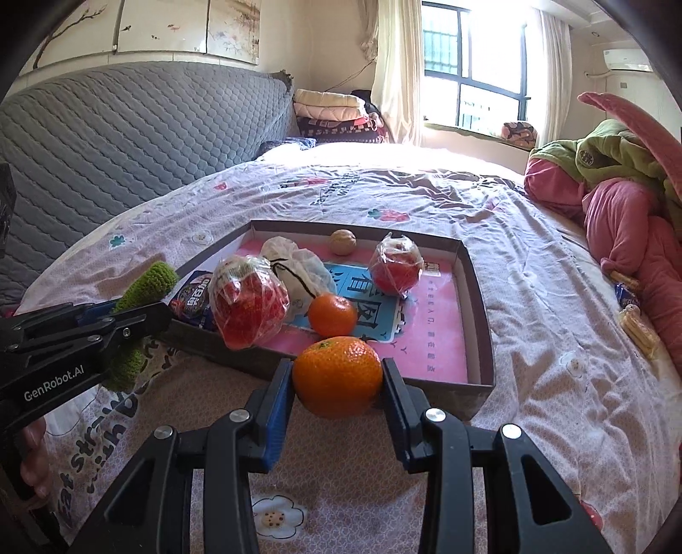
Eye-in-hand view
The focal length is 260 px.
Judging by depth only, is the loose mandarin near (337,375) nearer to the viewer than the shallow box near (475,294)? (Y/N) Y
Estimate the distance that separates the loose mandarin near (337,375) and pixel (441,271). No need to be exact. about 23 centimetres
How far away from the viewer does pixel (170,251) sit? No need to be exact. about 32 centimetres
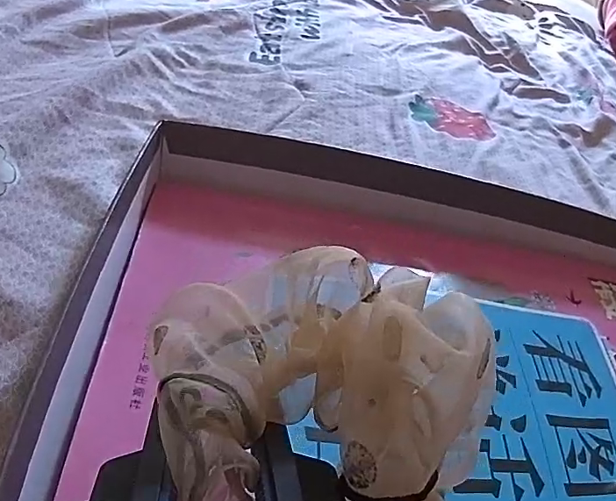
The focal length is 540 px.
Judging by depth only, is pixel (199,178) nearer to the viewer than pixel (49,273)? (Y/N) N
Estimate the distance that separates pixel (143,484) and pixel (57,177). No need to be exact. about 19 centimetres
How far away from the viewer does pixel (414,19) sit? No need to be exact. about 55 centimetres
